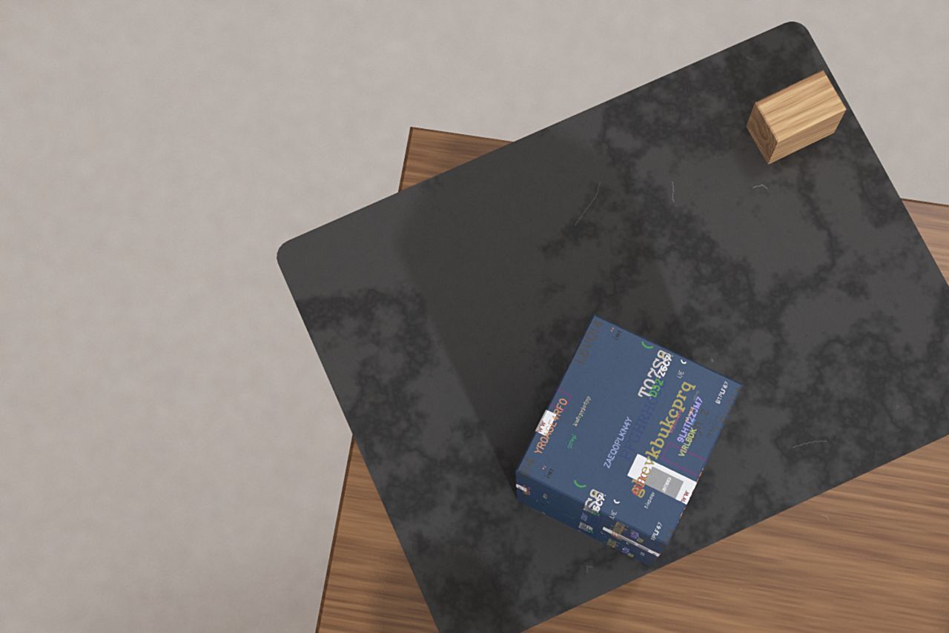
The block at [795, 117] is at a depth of 0.78 metres.
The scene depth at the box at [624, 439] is 0.68 metres.
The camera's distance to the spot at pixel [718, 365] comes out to 0.78 metres.
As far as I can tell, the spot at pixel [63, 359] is 1.56 metres from the camera.
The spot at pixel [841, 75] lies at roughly 1.60 metres from the camera.
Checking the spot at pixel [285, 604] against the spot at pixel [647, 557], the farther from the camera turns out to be the spot at pixel [285, 604].
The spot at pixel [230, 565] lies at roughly 1.50 metres from the camera.
